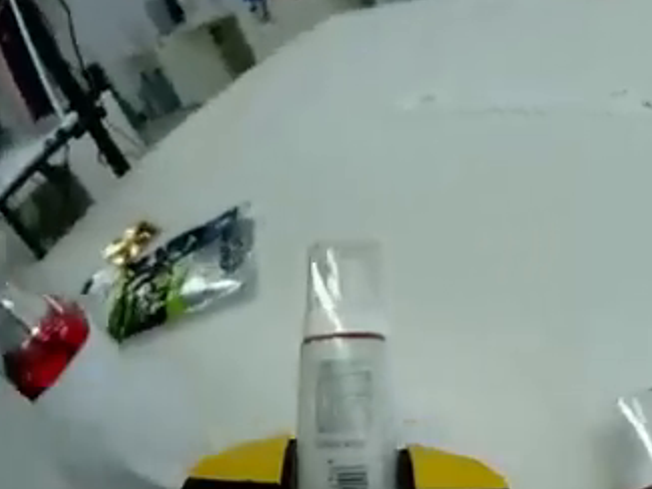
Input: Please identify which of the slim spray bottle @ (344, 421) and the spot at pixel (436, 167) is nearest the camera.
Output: The slim spray bottle @ (344, 421).
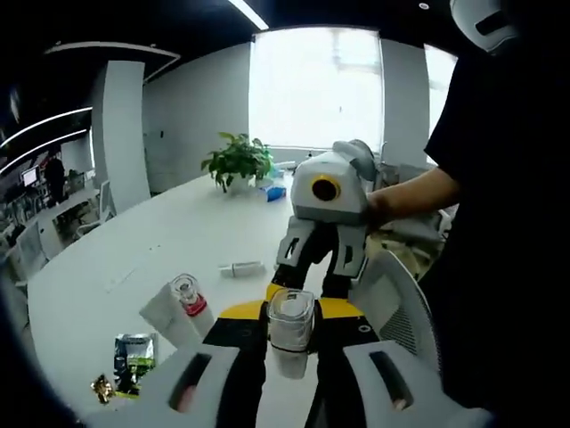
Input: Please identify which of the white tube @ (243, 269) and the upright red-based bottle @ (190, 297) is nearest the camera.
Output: The upright red-based bottle.
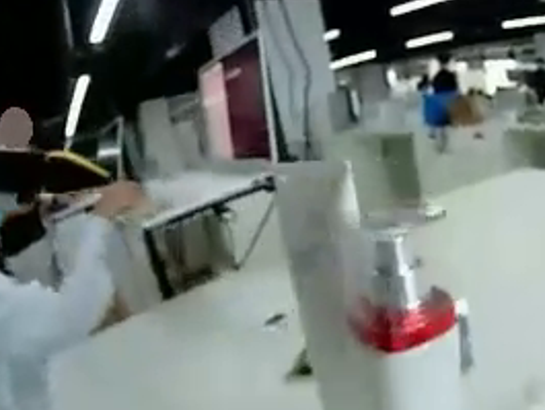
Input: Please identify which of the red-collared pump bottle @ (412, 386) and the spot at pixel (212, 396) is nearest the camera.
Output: The red-collared pump bottle @ (412, 386).
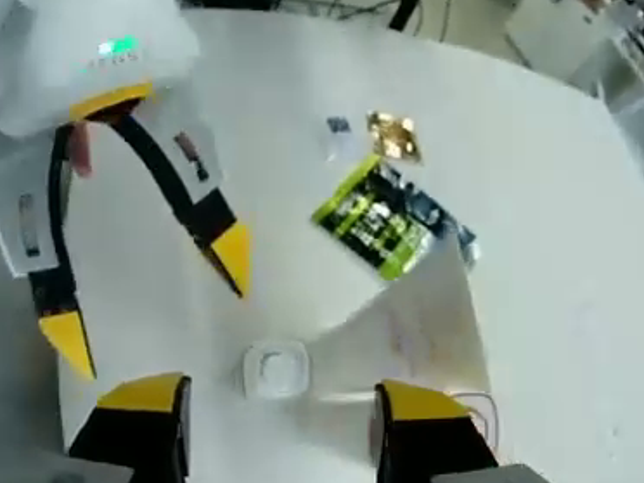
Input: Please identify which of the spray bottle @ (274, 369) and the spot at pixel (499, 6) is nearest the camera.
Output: The spray bottle @ (274, 369).
